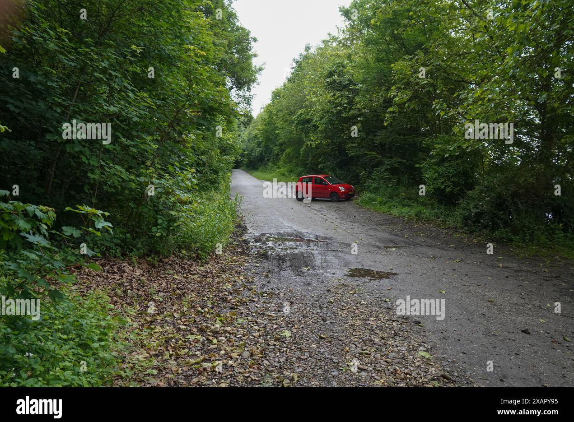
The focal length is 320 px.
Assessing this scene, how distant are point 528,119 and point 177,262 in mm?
12283

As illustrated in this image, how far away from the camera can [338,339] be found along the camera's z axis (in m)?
4.78

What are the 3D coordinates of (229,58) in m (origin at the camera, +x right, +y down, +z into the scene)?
(-4.46, -11.86, 25.05)

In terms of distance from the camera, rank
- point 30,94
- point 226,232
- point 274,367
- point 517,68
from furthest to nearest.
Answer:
point 226,232 → point 517,68 → point 30,94 → point 274,367

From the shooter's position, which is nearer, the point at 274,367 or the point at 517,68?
the point at 274,367

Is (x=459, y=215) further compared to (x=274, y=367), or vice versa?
(x=459, y=215)

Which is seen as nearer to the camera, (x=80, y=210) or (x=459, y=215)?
(x=80, y=210)

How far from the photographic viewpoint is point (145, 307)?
17.5ft

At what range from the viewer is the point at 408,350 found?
180 inches

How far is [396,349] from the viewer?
458cm

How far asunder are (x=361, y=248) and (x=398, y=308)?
4522 millimetres

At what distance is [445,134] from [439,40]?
663cm

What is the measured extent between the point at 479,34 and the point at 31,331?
45.1 feet

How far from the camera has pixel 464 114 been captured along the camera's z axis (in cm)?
1054

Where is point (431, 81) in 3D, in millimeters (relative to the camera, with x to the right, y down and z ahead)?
(5326, -4759, 11867)

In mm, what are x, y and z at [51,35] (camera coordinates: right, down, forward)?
(-3579, -2658, 4891)

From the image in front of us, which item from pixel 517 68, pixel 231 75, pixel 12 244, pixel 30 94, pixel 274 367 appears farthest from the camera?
pixel 231 75

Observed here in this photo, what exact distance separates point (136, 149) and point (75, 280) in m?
2.87

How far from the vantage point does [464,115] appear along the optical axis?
10.1 m

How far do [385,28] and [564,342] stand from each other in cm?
1733

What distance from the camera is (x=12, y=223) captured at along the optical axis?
2.57 m

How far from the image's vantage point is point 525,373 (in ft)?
13.3

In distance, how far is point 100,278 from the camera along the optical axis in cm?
564
